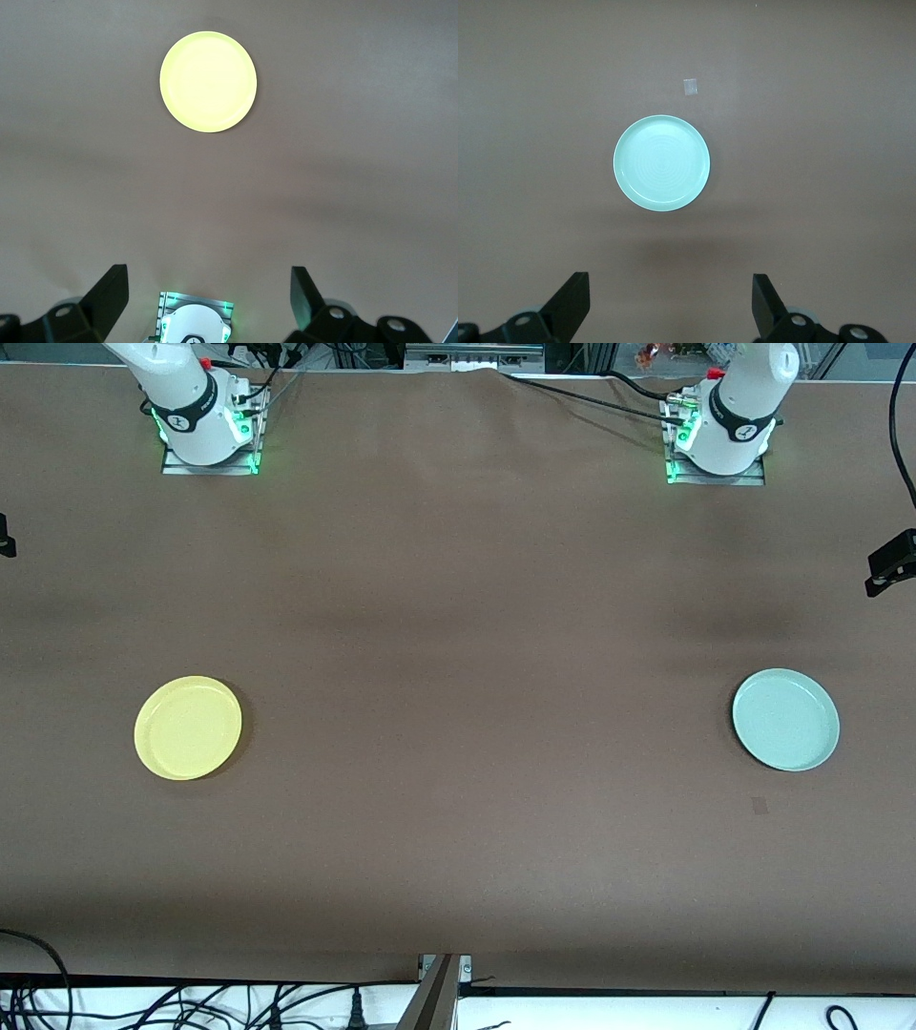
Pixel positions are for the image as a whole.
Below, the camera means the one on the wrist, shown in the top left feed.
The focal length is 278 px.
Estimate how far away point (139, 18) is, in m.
0.510
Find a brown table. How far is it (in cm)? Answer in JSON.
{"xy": [358, 179], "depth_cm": 59.6}
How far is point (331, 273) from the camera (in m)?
0.677
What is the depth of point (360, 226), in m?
0.632
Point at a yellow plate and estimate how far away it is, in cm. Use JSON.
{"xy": [208, 81], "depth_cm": 54.1}
